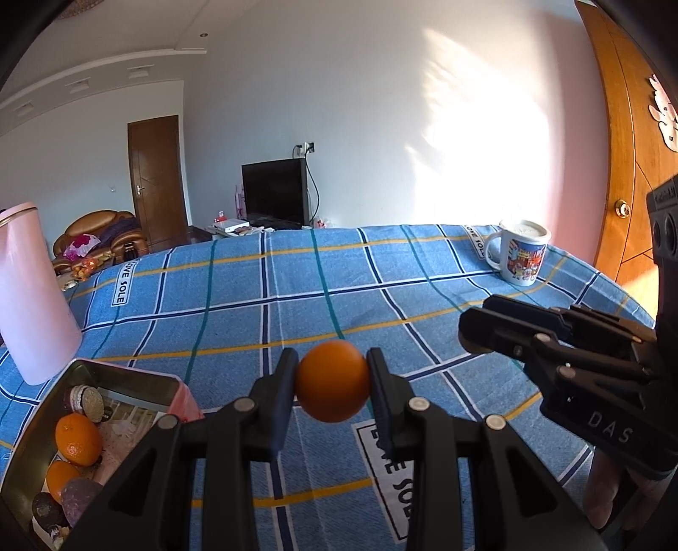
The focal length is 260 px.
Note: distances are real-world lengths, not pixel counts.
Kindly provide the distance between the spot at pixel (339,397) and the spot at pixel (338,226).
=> ~1.581 metres
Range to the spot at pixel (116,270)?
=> ~0.316 metres
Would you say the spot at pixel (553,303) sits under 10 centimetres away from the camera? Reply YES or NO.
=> NO
